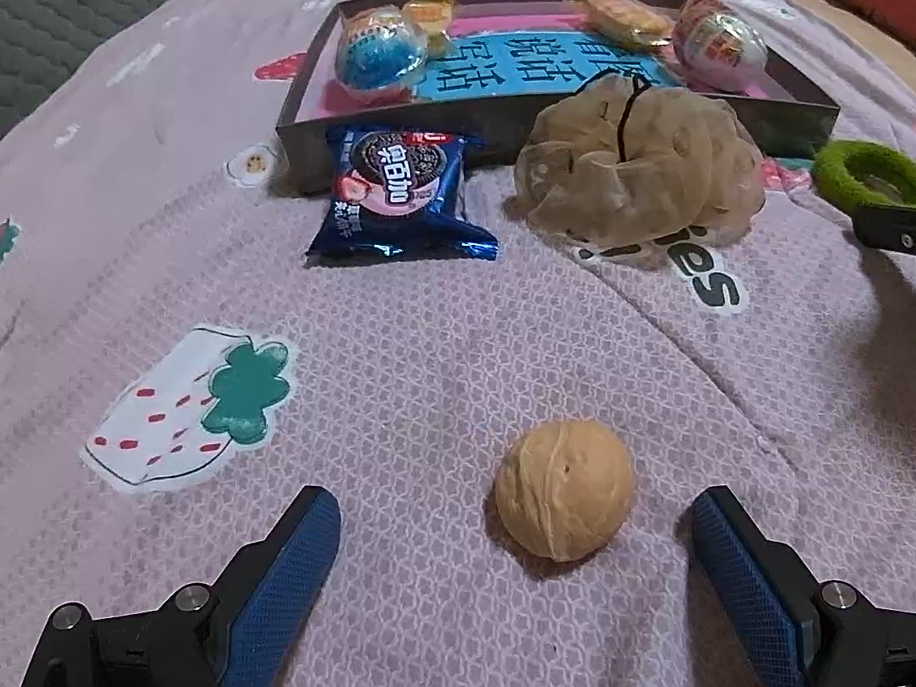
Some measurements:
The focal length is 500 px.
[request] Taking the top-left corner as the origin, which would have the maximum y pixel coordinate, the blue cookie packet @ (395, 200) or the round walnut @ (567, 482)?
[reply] the round walnut
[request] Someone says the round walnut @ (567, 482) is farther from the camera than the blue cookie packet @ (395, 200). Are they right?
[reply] no
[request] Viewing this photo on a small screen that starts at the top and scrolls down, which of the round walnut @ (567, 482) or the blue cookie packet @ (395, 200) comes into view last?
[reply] the round walnut
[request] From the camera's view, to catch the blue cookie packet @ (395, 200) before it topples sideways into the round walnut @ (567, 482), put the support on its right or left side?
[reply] right
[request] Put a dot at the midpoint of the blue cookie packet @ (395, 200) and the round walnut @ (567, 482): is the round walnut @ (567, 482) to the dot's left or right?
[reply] right
